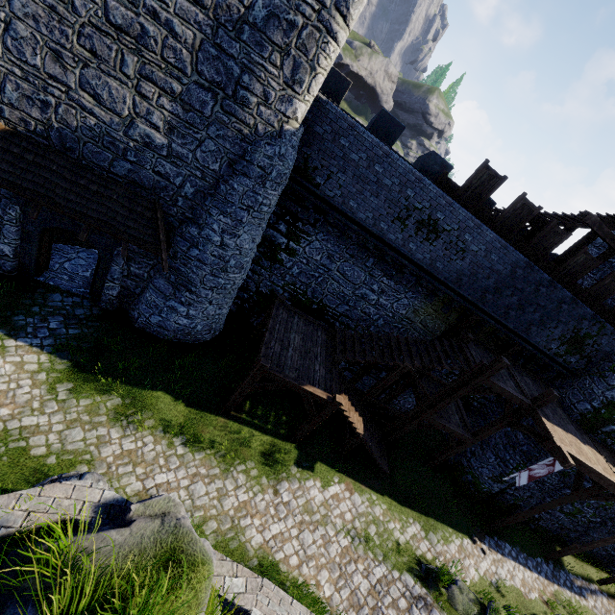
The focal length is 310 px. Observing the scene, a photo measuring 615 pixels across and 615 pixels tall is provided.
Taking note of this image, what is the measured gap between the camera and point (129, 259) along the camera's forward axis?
11375mm

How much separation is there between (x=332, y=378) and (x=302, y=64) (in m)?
9.82

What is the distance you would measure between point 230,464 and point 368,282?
9213 millimetres

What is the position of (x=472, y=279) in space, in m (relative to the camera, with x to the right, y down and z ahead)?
(7.01, -1.21, 13.08)

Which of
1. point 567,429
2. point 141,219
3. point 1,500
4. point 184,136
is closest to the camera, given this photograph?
point 1,500

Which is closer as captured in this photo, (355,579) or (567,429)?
(355,579)

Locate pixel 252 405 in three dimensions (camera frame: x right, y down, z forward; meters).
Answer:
(-2.22, 3.96, 12.38)

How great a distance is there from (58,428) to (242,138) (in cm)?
993

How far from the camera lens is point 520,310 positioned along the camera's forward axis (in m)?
13.8

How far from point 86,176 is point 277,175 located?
5.67m

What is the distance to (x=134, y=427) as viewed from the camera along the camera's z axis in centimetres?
984

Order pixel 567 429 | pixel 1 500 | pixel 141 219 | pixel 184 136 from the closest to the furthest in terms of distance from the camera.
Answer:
pixel 1 500, pixel 184 136, pixel 141 219, pixel 567 429

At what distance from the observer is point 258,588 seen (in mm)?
4816

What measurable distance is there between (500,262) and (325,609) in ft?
44.1

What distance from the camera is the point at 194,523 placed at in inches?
344

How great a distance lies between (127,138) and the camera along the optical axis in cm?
890

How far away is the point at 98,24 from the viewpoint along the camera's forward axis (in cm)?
735

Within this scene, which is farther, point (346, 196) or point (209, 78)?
point (346, 196)

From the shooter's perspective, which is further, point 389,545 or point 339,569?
point 389,545

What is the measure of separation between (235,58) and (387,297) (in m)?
10.5

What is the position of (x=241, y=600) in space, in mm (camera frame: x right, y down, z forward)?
(-986, 4382, 4605)

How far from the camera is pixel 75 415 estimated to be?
923 centimetres

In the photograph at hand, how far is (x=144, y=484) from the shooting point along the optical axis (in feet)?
29.0
